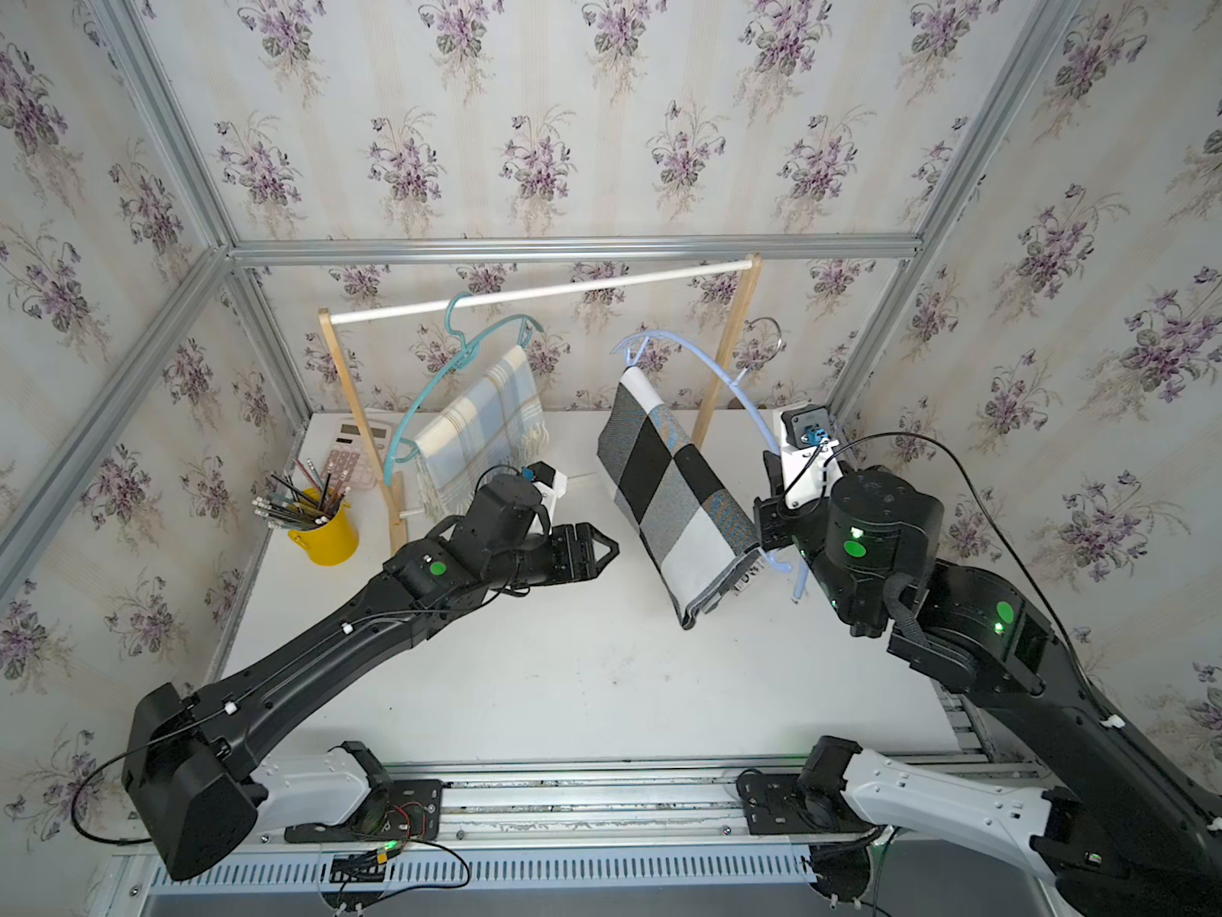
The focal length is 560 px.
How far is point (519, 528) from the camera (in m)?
0.562
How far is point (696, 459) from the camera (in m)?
0.695
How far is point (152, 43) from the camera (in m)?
0.747
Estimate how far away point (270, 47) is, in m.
0.764
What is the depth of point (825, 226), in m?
0.966
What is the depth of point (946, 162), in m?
0.881
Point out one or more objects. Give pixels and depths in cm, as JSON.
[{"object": "teal plastic hanger", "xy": [408, 454], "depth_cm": 80.4}, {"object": "yellow pen cup", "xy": [334, 542], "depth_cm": 92.3}]
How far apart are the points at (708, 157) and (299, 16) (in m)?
0.610
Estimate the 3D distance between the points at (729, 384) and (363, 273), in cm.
73.3
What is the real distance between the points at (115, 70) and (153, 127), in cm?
7.1
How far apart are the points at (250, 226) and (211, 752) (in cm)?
86.7
